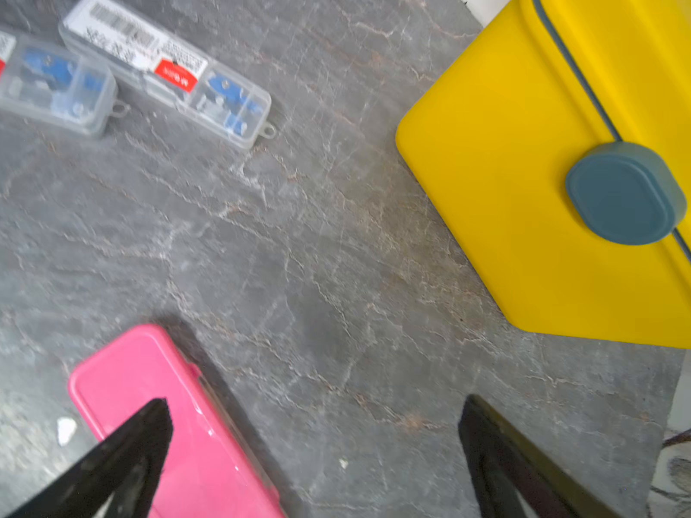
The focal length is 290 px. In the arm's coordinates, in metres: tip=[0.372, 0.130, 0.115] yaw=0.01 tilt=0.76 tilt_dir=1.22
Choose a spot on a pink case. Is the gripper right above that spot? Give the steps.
Pink case: at (215, 482)
Where the gripper would land: (262, 373)
Error right in the image ≈ -0.025 m
Error up in the image ≈ -0.051 m
Image right, in the arm's axes = (cos(yaw), sin(yaw)) = (cos(0.01), sin(0.01)) = (1.000, 0.010)
Image up, in the arm's axes = (-sin(yaw), cos(yaw)) = (-0.010, 1.000)
Move = error right * image right + error up * image up = -0.025 * (1.000, 0.010) + (-0.051) * (-0.010, 1.000) = (-0.024, -0.051) m
Goal = tip + move = (0.372, 0.130) + (-0.024, -0.051) = (0.348, 0.079) m
Length of the move = sqrt((-0.024)^2 + (-0.051)^2) = 0.056 m
Lined up (within 0.02 m)? 0.056 >= 0.02, so no
